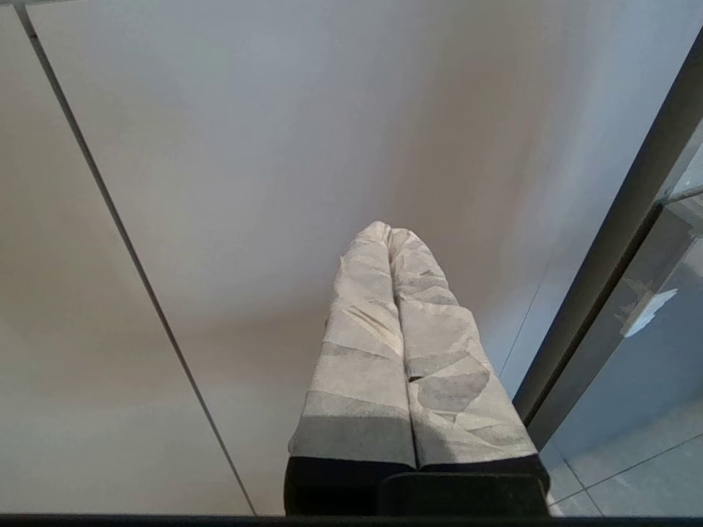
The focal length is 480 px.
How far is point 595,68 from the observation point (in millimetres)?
434

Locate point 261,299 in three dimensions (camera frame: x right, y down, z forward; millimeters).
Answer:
(-87, 35, 461)

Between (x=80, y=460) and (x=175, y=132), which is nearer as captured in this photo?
(x=175, y=132)

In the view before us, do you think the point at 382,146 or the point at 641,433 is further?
the point at 641,433

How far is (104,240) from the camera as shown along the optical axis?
35.3 cm

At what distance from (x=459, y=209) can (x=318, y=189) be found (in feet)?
0.556

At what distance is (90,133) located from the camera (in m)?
0.293

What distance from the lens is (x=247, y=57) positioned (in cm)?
29.2

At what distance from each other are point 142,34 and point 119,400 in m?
0.377

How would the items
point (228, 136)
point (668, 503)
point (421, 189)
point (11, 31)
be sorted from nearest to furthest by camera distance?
point (11, 31), point (228, 136), point (421, 189), point (668, 503)

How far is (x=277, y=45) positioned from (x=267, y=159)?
0.082m

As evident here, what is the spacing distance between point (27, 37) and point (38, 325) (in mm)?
233

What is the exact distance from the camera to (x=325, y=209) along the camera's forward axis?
0.410 m

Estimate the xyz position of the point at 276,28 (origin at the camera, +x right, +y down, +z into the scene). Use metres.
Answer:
(-0.046, -0.142, 0.289)

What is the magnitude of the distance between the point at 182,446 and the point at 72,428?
5.91 inches

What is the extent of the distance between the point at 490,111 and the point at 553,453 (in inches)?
37.46

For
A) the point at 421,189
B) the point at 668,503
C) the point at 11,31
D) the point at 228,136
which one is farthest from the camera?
the point at 668,503

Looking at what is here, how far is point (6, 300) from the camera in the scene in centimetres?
35.6

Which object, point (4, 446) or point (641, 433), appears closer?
point (4, 446)

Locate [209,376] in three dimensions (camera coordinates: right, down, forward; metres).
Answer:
(-0.156, 0.124, 0.519)

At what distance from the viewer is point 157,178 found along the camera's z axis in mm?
328

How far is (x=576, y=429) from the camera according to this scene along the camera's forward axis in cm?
101.2

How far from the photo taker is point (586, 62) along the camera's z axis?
425 millimetres
